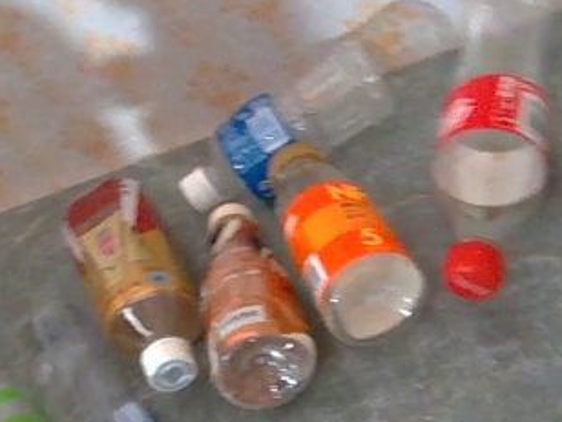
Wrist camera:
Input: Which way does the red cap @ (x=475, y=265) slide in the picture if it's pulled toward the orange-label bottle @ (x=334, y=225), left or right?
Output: left
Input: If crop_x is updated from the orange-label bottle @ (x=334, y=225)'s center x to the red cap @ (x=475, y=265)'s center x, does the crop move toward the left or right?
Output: right
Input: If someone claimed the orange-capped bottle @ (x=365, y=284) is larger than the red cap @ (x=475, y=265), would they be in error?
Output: no
